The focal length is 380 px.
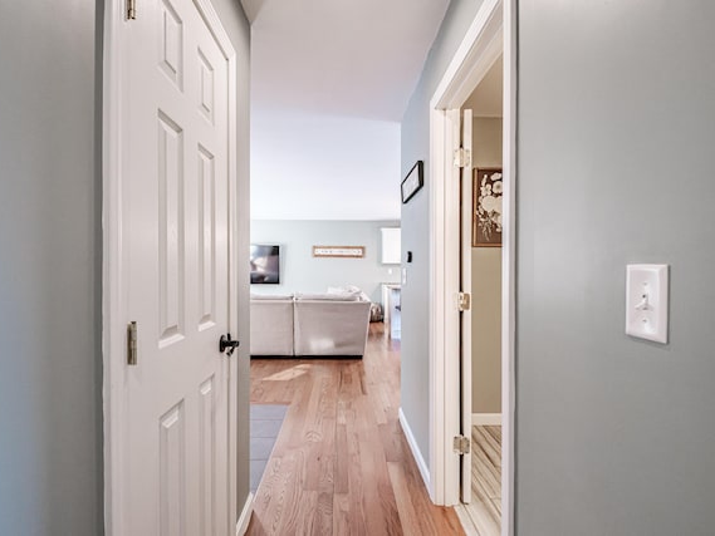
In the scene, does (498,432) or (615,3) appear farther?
(498,432)

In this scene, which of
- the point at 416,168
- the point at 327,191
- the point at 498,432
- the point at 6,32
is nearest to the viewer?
the point at 6,32

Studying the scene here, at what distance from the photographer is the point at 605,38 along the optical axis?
72 centimetres

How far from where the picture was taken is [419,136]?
2.43 m

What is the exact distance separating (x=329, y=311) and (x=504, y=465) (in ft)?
13.4

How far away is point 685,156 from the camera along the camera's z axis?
553 millimetres

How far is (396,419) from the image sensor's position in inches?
120

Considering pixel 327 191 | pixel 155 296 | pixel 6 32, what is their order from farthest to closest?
pixel 327 191
pixel 155 296
pixel 6 32

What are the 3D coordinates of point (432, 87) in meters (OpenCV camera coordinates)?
(0.40, -0.97, 2.06)

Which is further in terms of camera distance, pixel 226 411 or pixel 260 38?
pixel 260 38

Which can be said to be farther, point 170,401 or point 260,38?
point 260,38

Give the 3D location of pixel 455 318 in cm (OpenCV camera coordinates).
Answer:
(49, 25, 194)

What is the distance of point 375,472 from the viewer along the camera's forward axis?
7.32 ft

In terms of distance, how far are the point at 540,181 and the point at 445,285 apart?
3.36ft

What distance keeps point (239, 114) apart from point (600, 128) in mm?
1450

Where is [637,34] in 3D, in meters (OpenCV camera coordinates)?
(0.45, -0.38, 0.64)

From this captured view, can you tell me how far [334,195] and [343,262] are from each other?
302cm

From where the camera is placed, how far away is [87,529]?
2.35 feet

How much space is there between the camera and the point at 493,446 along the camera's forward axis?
8.72ft

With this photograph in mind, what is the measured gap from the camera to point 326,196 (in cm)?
629

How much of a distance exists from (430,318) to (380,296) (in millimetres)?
7094

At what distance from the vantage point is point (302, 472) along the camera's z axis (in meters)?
2.21

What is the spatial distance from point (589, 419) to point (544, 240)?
40 centimetres
